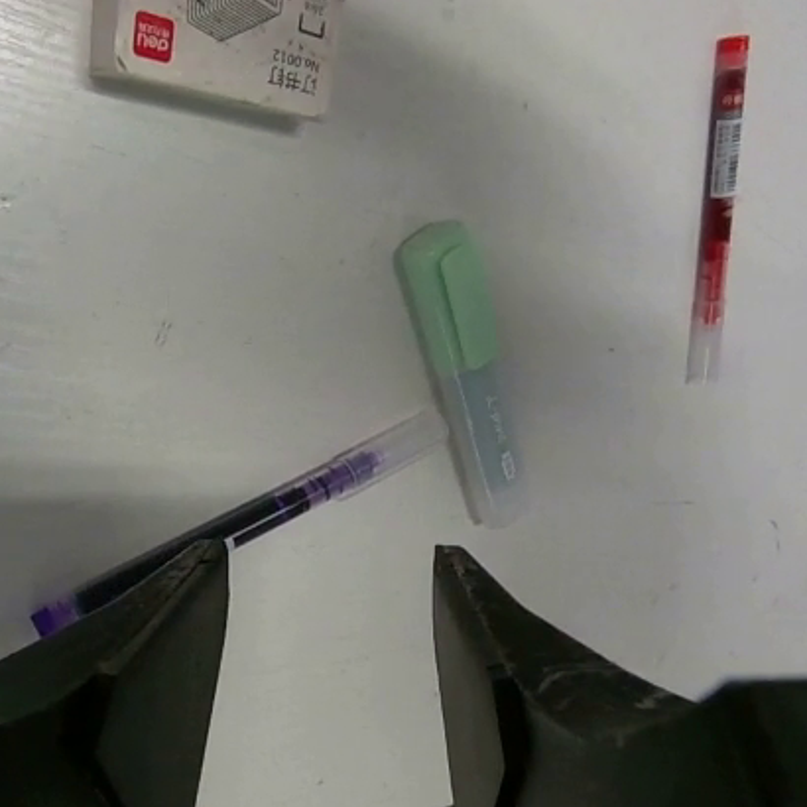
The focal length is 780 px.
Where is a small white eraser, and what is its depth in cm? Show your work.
Position in the image: (215, 42)
Endpoints: (89, 56), (335, 56)
Apparent span = 335 - 89 = 246 px
Actual span ≈ 5.7 cm
Distance from the camera = focal length × actual span / apparent span = 780 × 5.7 / 246 = 18.1 cm
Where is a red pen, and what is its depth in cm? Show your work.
Position in the image: (715, 201)
Endpoints: (702, 378), (733, 37)
Apparent span = √((733 - 702)² + (378 - 37)²) = 342 px
Actual span ≈ 14.1 cm
Distance from the camera = focal length × actual span / apparent span = 780 × 14.1 / 342 = 32.2 cm
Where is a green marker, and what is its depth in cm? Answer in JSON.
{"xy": [467, 371], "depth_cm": 25.2}
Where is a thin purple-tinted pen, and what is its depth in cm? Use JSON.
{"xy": [254, 522], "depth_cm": 23.4}
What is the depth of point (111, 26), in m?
0.159
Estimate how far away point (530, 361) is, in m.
0.290
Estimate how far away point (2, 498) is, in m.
0.192
